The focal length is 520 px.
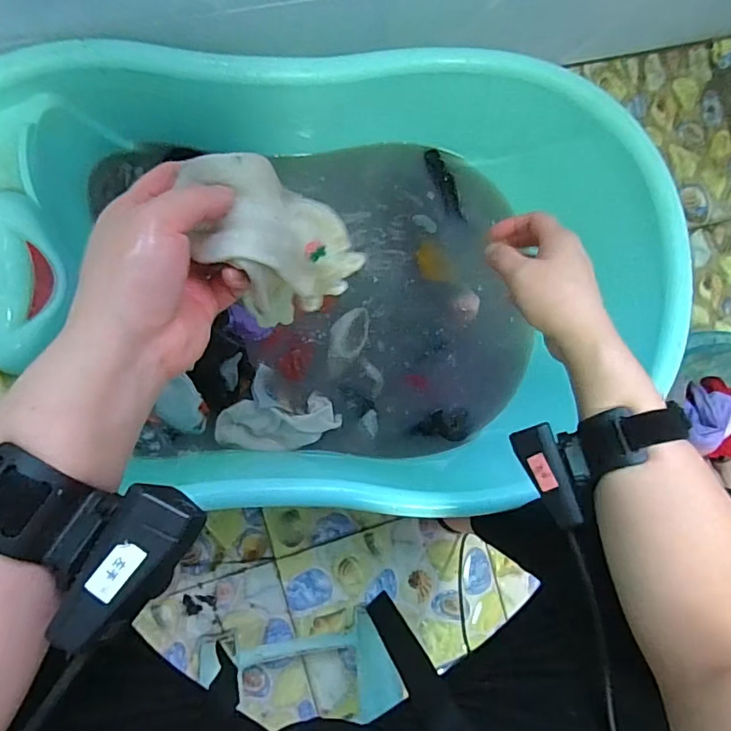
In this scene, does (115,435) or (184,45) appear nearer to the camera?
(115,435)

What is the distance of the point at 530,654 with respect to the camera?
1.428 feet

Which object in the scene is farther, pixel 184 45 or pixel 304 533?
pixel 304 533

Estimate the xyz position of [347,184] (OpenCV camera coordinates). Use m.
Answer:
(-0.023, -0.229, 0.651)

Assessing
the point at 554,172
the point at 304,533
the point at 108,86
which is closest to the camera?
the point at 108,86

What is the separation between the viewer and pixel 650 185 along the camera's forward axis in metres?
0.527

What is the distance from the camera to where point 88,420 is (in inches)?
8.68

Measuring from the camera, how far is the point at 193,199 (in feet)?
0.802

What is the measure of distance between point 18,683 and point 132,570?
0.212ft

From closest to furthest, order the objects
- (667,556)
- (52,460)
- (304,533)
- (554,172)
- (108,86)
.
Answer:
(52,460)
(667,556)
(108,86)
(554,172)
(304,533)

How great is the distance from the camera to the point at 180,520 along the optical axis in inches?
8.66

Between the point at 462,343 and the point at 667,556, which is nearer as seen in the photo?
the point at 667,556

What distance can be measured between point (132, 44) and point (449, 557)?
0.722m

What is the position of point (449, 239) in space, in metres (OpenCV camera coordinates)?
(0.110, -0.165, 0.672)

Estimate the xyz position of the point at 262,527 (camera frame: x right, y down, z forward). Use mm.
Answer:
(-140, 222, 705)

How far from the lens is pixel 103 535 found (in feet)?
0.710

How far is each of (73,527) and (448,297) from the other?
53.6cm

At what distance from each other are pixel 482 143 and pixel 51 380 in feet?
1.932

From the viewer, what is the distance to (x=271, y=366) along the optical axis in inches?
24.79

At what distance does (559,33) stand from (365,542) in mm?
744

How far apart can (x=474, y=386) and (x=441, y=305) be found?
0.374 ft

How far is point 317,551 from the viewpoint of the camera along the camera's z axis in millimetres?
716

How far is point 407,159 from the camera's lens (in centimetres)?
66.2
